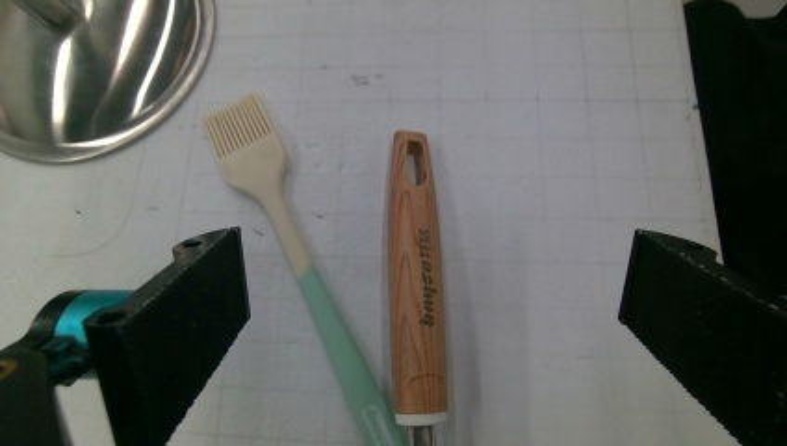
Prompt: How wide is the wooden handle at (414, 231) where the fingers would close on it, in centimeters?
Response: 2.1

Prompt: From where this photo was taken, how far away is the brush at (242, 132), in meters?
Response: 0.198

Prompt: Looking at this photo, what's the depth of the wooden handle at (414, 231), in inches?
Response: 6.5

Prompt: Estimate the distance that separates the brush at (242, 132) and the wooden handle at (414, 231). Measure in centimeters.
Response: 10.1

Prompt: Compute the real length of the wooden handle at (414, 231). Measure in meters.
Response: 0.116

